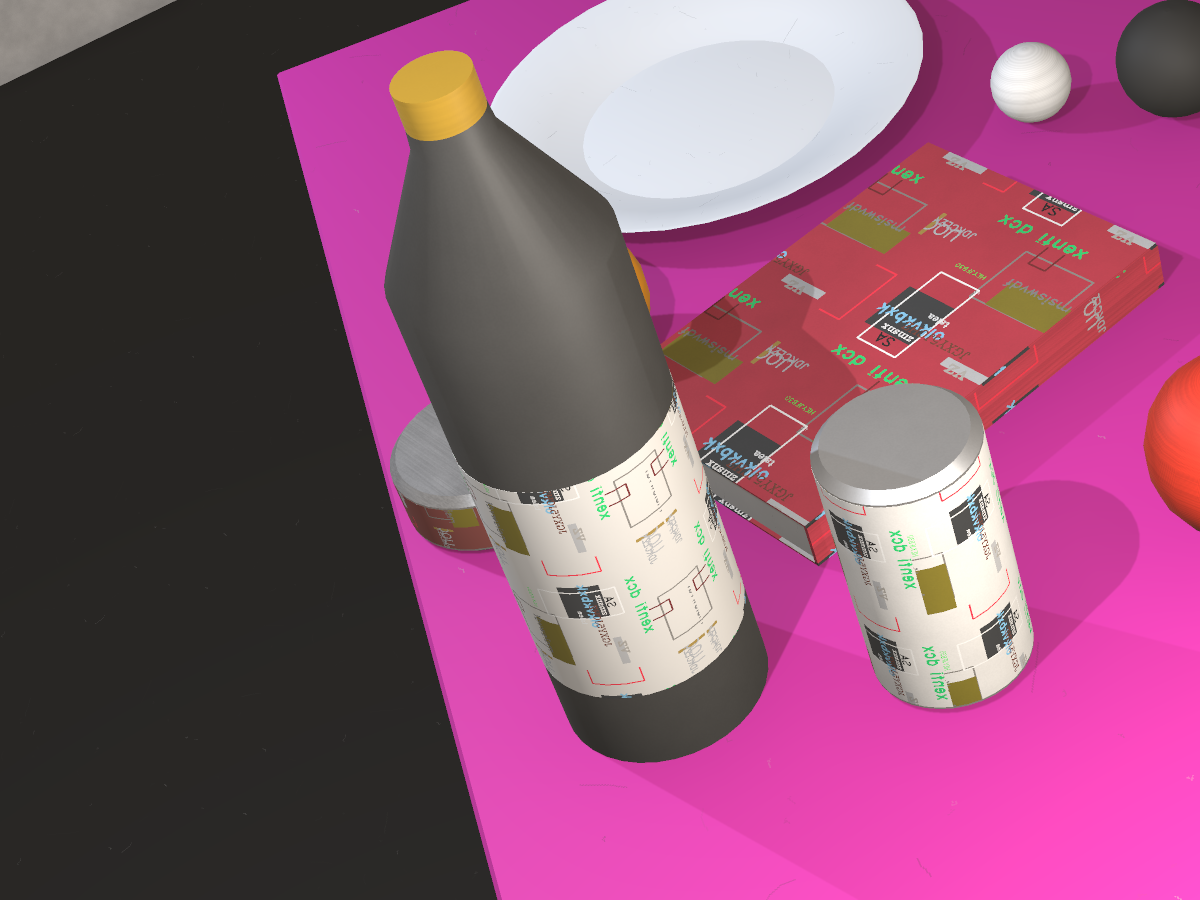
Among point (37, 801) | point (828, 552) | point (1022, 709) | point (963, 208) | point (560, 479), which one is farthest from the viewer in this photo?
point (37, 801)

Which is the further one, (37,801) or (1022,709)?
(37,801)

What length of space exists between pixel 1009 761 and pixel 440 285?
0.965 feet

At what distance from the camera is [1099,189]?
122.2 cm

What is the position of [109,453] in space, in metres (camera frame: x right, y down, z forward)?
(-0.561, 0.004, 2.905)

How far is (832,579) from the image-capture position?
1080mm

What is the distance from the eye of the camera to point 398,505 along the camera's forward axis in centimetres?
119.5

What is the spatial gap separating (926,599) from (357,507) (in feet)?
5.872

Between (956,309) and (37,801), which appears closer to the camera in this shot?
(956,309)

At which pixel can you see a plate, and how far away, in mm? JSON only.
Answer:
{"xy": [712, 99], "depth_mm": 1364}

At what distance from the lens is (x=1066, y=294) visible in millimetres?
1135

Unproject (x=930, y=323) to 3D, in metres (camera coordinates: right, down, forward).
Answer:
(0.149, -0.057, 1.147)

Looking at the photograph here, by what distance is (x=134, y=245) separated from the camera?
3.213m

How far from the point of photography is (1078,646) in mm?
1014

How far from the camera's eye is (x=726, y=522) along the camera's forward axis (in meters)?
1.124

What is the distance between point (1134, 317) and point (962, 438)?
24.0 cm

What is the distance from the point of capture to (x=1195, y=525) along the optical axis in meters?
1.012

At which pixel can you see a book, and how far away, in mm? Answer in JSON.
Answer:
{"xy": [891, 313], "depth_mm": 1160}

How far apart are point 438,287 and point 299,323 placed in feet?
6.977
